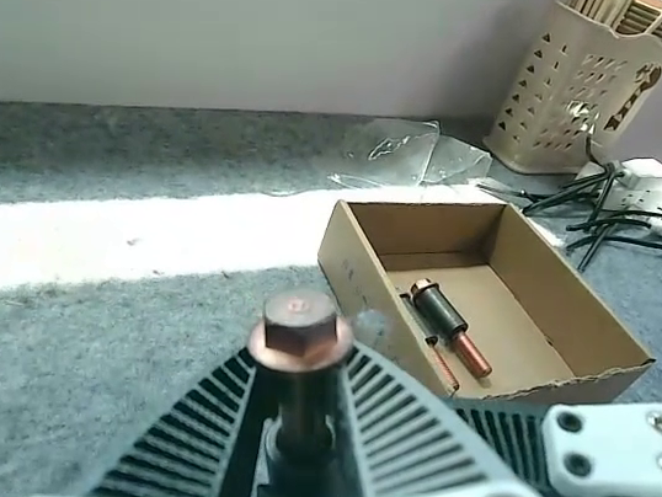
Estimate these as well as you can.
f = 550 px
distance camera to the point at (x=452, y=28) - 56 cm
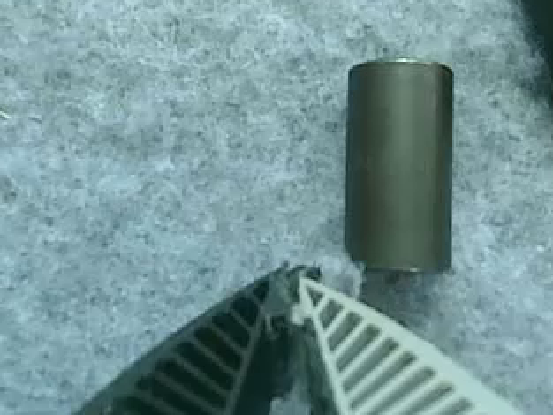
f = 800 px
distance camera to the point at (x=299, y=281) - 13 cm
